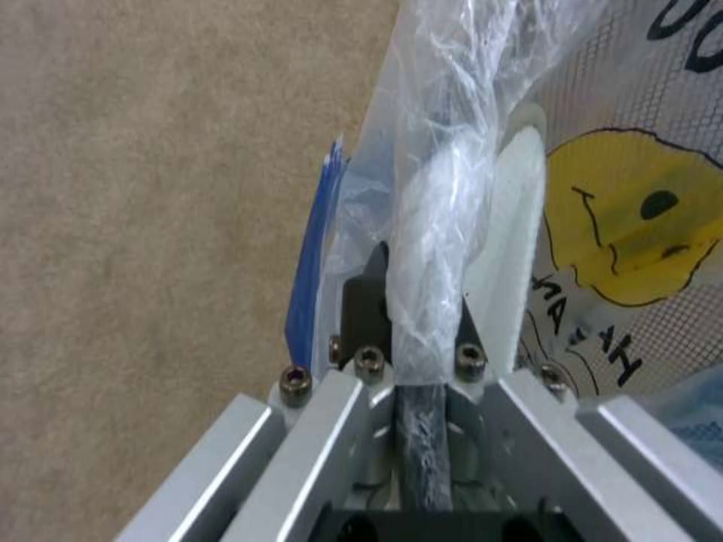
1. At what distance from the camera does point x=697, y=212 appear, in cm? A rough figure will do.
18cm
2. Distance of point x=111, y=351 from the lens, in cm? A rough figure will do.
37cm
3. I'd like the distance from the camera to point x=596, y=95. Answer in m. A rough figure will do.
0.18m
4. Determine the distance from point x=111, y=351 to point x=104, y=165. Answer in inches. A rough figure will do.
7in
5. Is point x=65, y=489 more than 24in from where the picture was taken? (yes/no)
no
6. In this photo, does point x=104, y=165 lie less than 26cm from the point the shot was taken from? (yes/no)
no
